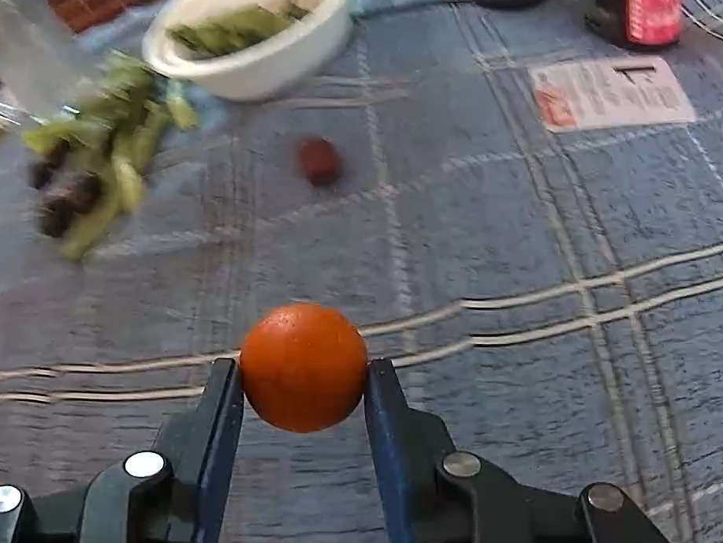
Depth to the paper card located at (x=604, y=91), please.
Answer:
approximately 0.203m
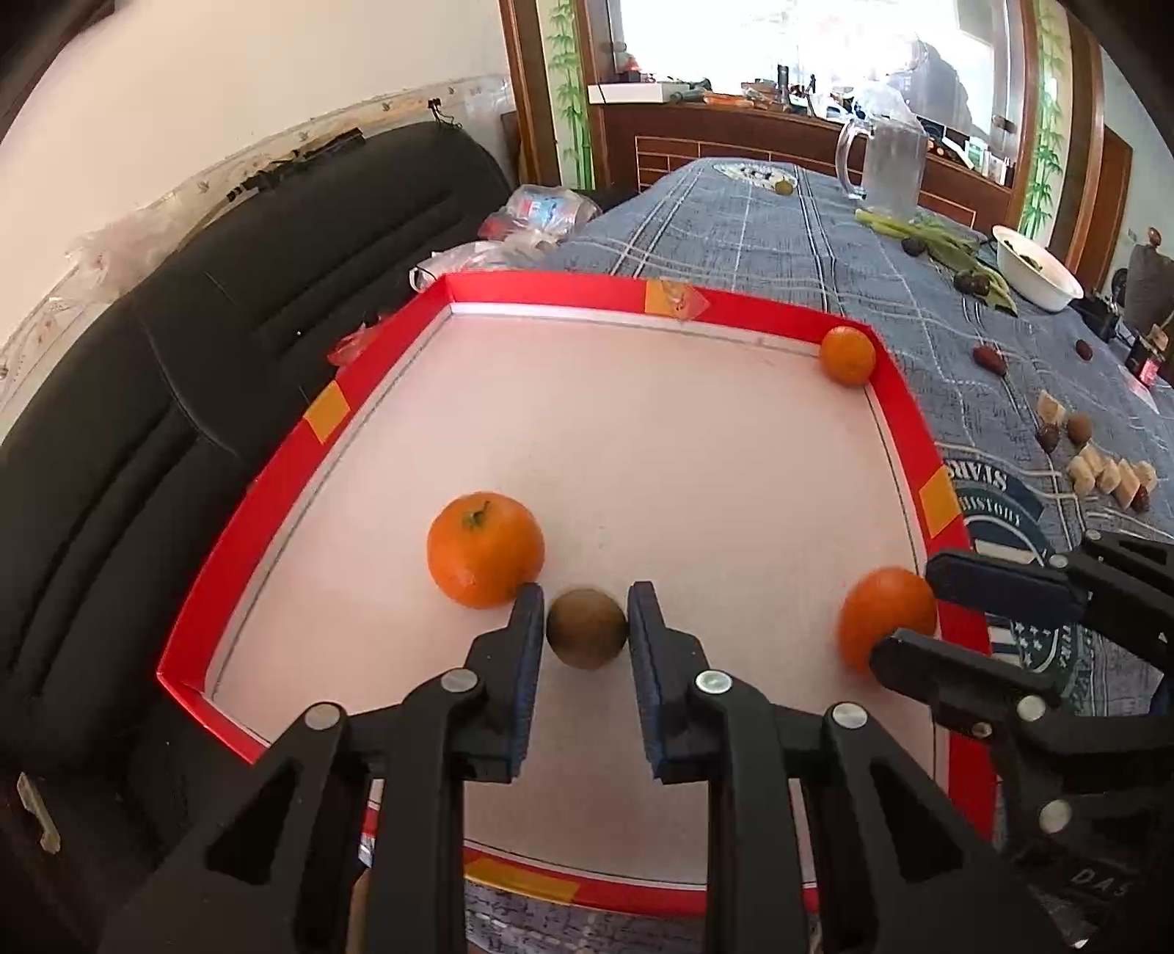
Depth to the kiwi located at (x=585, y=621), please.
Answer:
approximately 0.109m
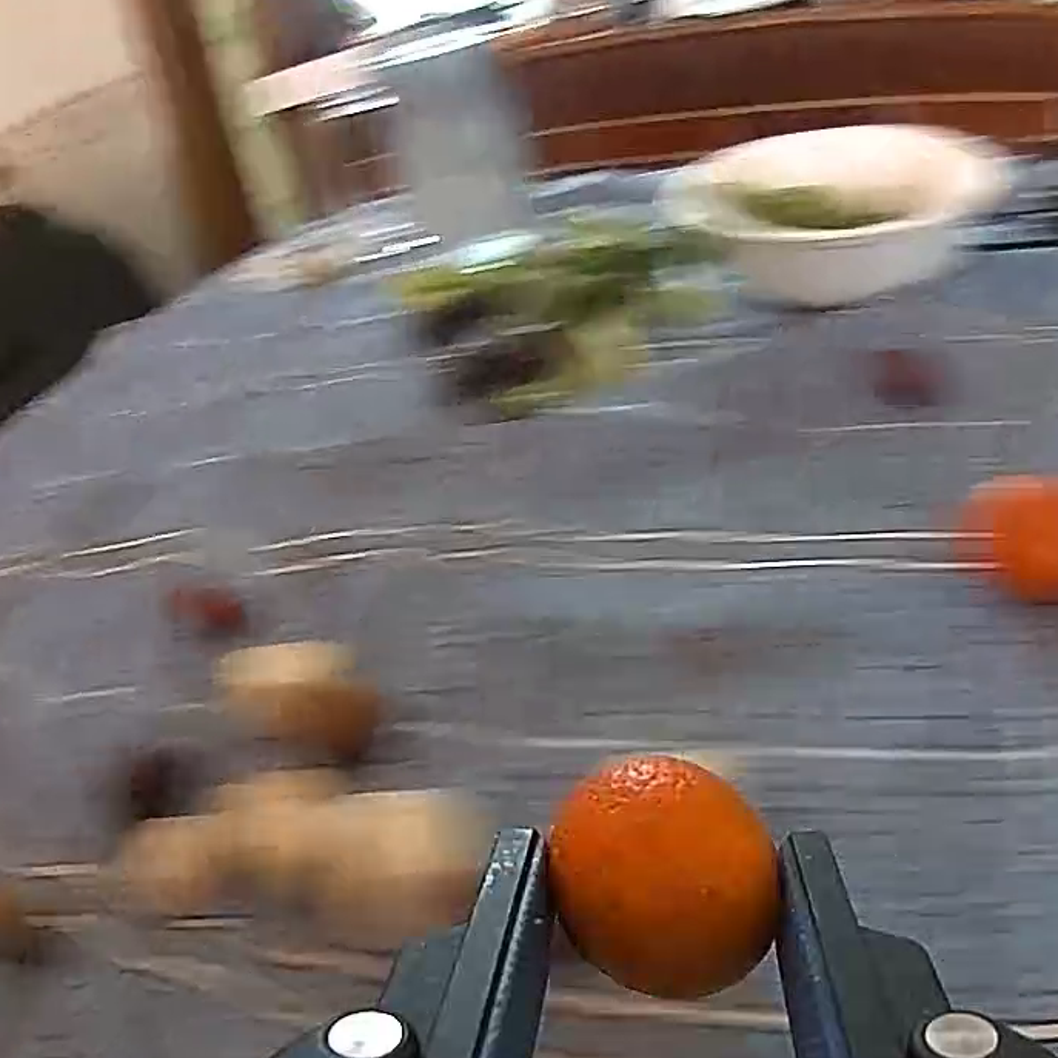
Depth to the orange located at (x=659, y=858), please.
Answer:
approximately 0.111m
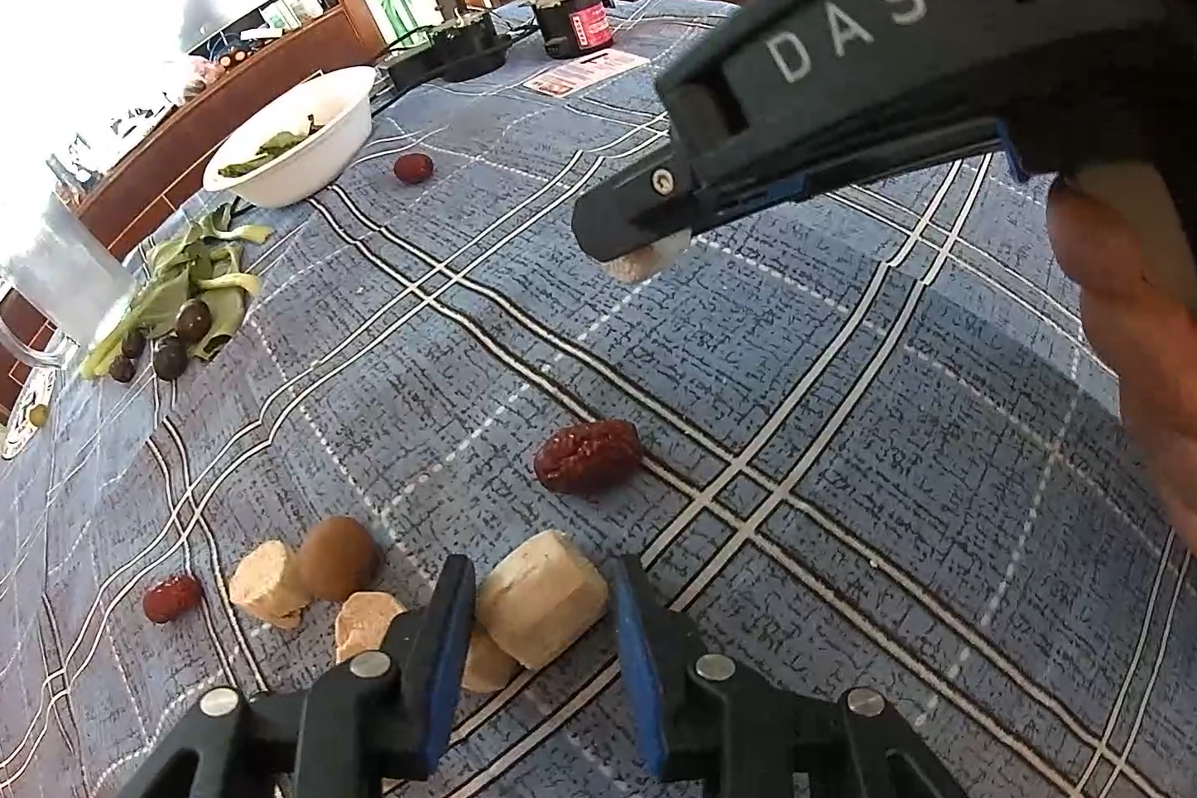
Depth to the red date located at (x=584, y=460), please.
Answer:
approximately 0.137m
